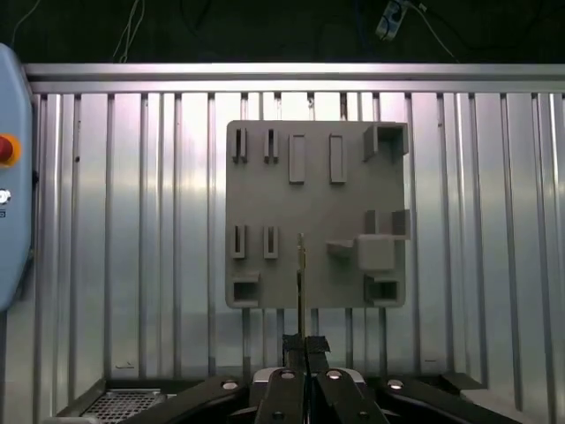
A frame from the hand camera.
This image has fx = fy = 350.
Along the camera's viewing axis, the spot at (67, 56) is 49.9 in out.
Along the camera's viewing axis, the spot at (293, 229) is 15.9 in out.
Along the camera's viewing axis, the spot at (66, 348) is 15.5 in out.
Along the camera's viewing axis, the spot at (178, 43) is 50.1 in out.
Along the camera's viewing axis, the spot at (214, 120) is 16.5 in out.
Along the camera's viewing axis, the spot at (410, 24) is 51.0 in out.
